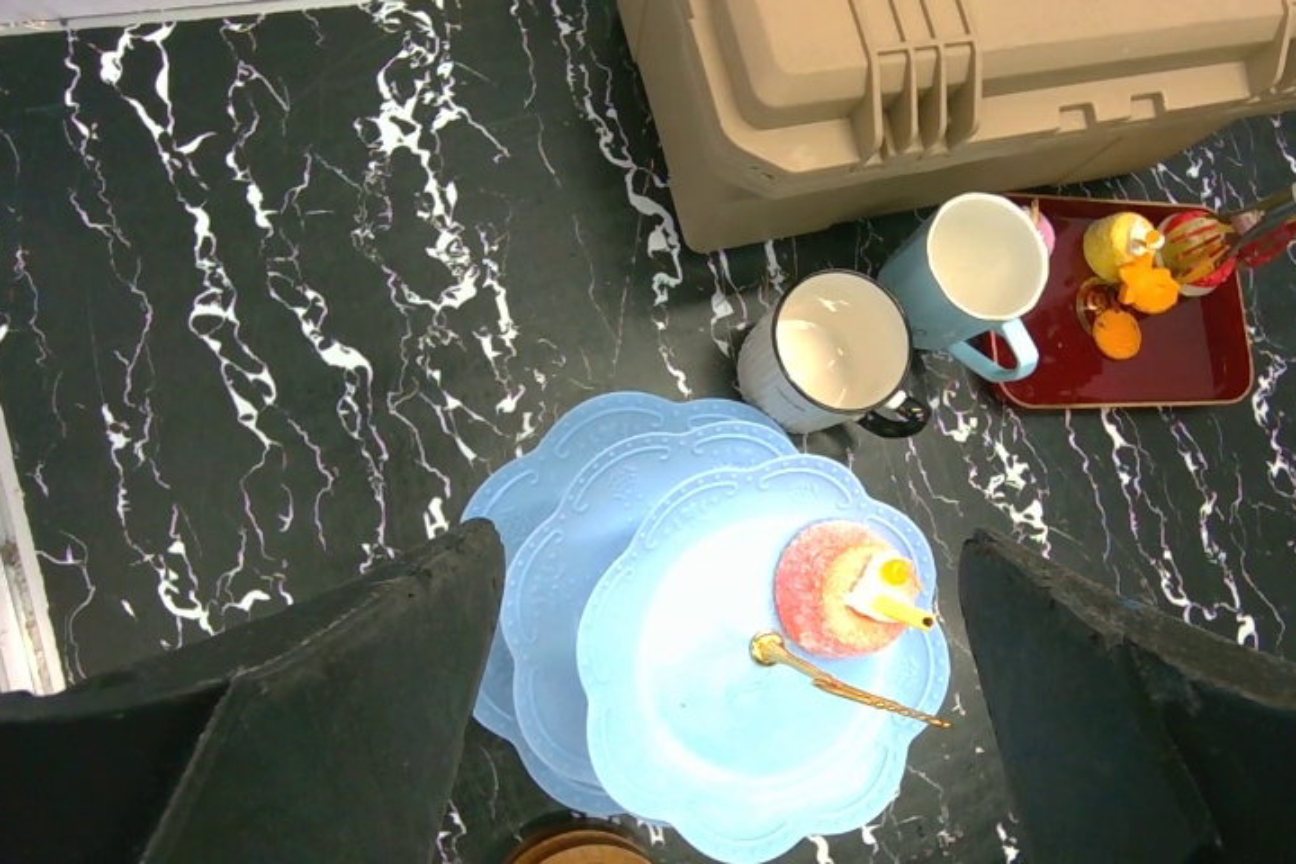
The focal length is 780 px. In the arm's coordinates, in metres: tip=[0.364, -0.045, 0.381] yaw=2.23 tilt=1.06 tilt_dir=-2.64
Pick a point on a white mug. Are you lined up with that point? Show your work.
White mug: pixel (825, 351)
Going straight down, the gripper lands at: (627, 549)
Offset right in the image ≈ 0.131 m
Offset up in the image ≈ 0.119 m
Image right, in the arm's axes = (cos(yaw), sin(yaw)) = (cos(2.23), sin(2.23)) = (-0.612, 0.790)
Image up, in the arm's axes = (-sin(yaw), cos(yaw)) = (-0.790, -0.612)
Move = offset right × image right + offset up × image up = 0.131 × (-0.612, 0.790) + 0.119 × (-0.790, -0.612) = (-0.174, 0.031) m
Goal = tip + move = (0.364, -0.045) + (-0.174, 0.031) = (0.190, -0.014) m
Distance to move = √((-0.174)² + 0.031²) = 0.177 m
Lined up (within 0.02 m)? 0.177 ≥ 0.02, so no
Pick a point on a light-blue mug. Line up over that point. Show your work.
Light-blue mug: pixel (963, 278)
Going straight down, the gripper lands at: (627, 549)
Offset right in the image ≈ 0.215 m
Offset up in the image ≈ 0.166 m
Image right, in the arm's axes = (cos(yaw), sin(yaw)) = (cos(2.23), sin(2.23)) = (-0.612, 0.790)
Image up, in the arm's axes = (-sin(yaw), cos(yaw)) = (-0.790, -0.612)
Move = offset right × image right + offset up × image up = 0.215 × (-0.612, 0.790) + 0.166 × (-0.790, -0.612) = (-0.263, 0.068) m
Goal = tip + move = (0.364, -0.045) + (-0.263, 0.068) = (0.101, 0.023) m
Distance to move = √((-0.263)² + 0.068²) = 0.272 m
Already lined up (within 0.02 m)? 0.272 ≥ 0.02, so no
